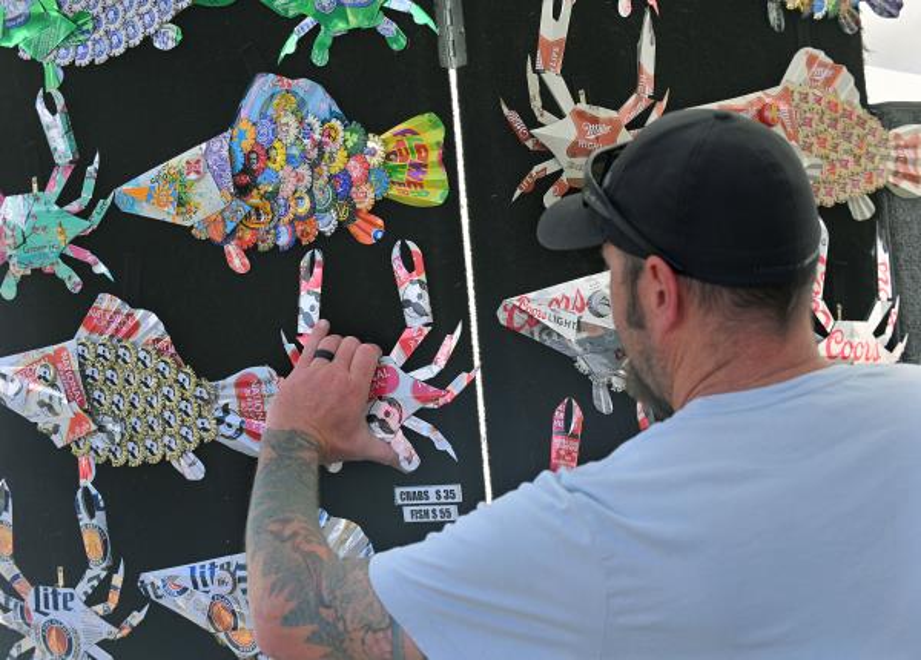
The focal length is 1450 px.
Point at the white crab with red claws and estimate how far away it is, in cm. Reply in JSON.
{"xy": [390, 373], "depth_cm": 187.8}
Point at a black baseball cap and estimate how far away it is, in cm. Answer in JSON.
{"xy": [697, 201], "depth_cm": 145.4}
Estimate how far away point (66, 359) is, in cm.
204.8
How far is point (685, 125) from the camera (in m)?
1.484
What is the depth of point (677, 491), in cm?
141.1
